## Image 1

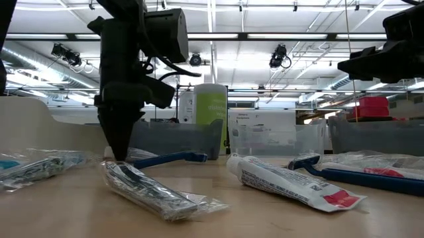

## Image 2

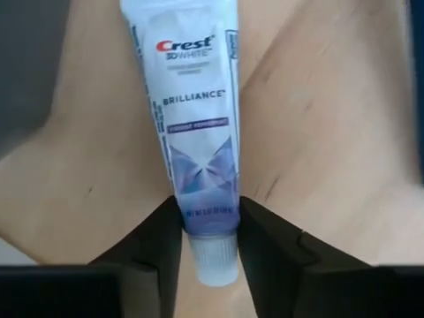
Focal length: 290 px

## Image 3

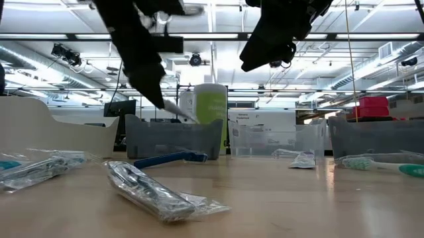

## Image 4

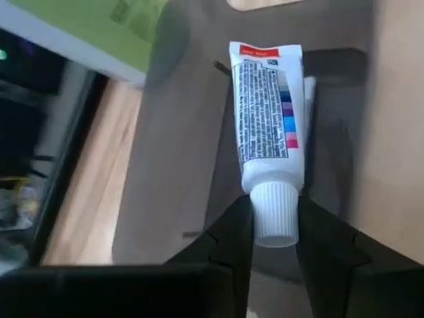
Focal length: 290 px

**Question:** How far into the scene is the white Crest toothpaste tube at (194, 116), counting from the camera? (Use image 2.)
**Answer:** Somewhere near 83 mm.

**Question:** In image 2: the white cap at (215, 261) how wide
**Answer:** roughly 15 mm

